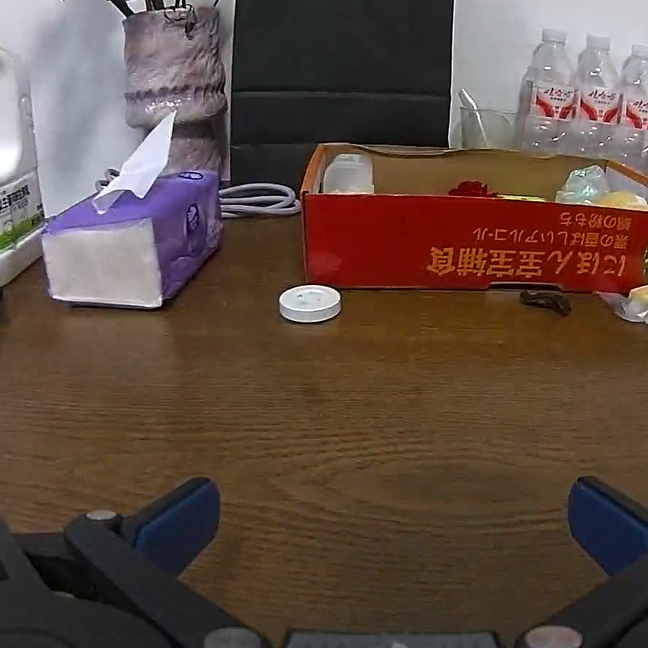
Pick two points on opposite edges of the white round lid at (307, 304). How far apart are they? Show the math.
True size ≈ 4.0 cm
Edge pixels: (278, 306), (341, 302)
Size in the image = sqrt((341 - 278)^2 + (306 - 302)^2) = 63 px
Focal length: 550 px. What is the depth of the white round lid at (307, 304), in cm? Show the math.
Depth = focal length * true size / size in the image = 550 * 4.0 / 63 = 34.9 cm
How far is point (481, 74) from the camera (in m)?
0.655
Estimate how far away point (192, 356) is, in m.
0.303
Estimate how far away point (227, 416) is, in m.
0.259
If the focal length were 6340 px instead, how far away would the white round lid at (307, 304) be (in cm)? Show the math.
Depth = focal length * true size / size in the image = 6340 * 4.0 / 63 = 402.5 cm
